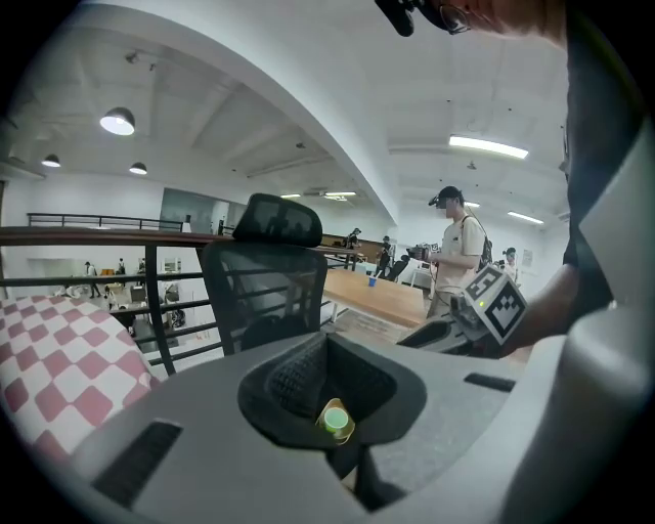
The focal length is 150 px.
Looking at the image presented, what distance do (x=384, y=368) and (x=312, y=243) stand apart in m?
0.61

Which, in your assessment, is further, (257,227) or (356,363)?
(257,227)

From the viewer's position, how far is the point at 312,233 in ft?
2.05

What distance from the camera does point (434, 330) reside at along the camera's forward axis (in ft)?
0.67

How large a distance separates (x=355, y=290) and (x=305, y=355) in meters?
1.05

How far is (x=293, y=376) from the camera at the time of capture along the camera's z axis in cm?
6.8

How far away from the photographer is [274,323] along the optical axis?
53.5 centimetres

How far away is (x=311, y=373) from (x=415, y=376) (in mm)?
59

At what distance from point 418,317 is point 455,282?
46.5 centimetres

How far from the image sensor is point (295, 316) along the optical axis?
1.966ft

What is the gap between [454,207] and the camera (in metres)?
0.95

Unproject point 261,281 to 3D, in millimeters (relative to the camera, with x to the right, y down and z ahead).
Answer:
(-218, 88, 504)

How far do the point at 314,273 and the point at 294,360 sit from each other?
0.59 meters

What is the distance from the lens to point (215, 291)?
0.40m

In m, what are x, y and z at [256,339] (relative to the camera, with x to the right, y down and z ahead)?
(-0.242, 0.295, 0.481)

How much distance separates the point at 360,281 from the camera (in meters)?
1.30

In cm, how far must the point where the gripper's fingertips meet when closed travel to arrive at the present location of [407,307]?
95.8

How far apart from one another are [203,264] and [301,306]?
39.9 centimetres

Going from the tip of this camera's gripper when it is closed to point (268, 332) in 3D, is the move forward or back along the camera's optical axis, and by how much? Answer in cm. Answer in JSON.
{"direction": "forward", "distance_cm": 40.6}

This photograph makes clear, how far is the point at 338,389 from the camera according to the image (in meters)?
0.08

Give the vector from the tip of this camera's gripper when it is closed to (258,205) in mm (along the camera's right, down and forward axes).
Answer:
(-222, -220, 352)

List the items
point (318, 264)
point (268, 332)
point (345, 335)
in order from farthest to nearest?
point (318, 264) → point (268, 332) → point (345, 335)

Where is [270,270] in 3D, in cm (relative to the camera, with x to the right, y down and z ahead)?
(-19.2, 5.1, 52.8)

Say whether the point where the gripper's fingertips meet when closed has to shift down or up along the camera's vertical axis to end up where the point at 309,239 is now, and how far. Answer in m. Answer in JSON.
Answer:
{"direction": "up", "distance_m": 0.122}

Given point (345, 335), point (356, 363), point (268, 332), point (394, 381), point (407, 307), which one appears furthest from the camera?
point (407, 307)

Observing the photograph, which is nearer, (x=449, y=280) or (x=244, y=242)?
(x=244, y=242)

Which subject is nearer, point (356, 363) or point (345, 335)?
point (356, 363)
